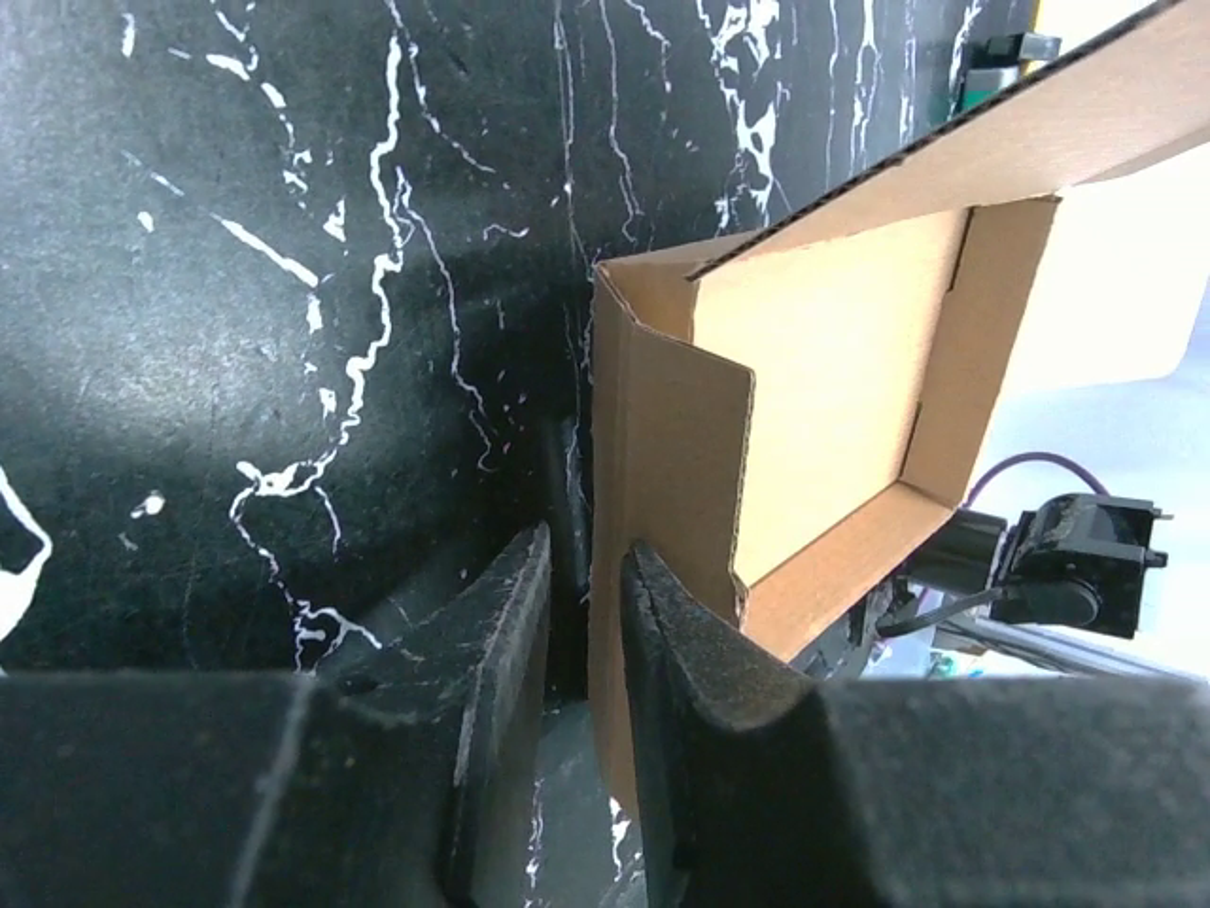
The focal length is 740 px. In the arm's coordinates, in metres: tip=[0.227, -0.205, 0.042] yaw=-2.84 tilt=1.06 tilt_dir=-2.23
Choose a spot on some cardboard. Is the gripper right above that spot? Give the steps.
Cardboard: at (800, 373)
Where the gripper would land: (478, 519)
Error right in the picture ≈ 0.115 m
Error up in the picture ≈ 0.015 m
Picture right, in the arm's axes = (cos(yaw), sin(yaw)) = (cos(-2.84), sin(-2.84)) = (-0.955, -0.297)
Picture up, in the arm's axes = (-sin(yaw), cos(yaw)) = (0.297, -0.955)
Move = error right × picture right + error up × picture up = 0.115 × (-0.955, -0.297) + 0.015 × (0.297, -0.955) = (-0.105, -0.048) m
New position = tip + move = (0.227, -0.205) + (-0.105, -0.048) = (0.122, -0.253) m
Distance to move = √((-0.105)² + (-0.048)²) = 0.115 m
Lined up (within 0.02 m)? 0.115 ≥ 0.02, so no
